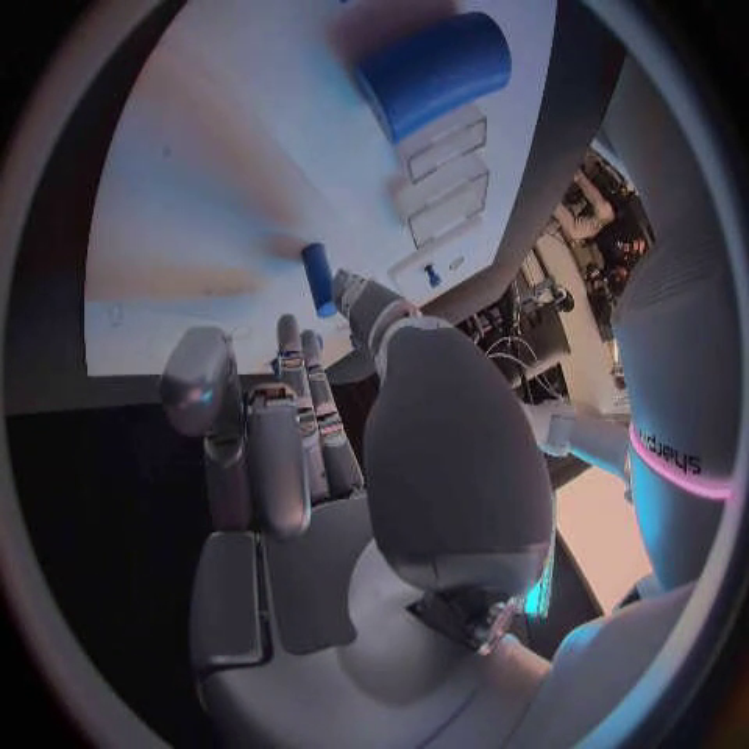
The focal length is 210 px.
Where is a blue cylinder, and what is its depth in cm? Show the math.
Pixel: (315, 261)
Edge pixels: (311, 244), (329, 315)
Apparent size = sqrt((329 - 311)**2 + (315 - 244)**2) = 73 px
Physical size ~ 4.2 cm
Depth = focal length * physical size / apparent size = 210 * 4.2 / 73 = 12.1 cm
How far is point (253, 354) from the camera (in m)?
0.235
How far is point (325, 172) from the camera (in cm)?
9.4
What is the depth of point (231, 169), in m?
0.067
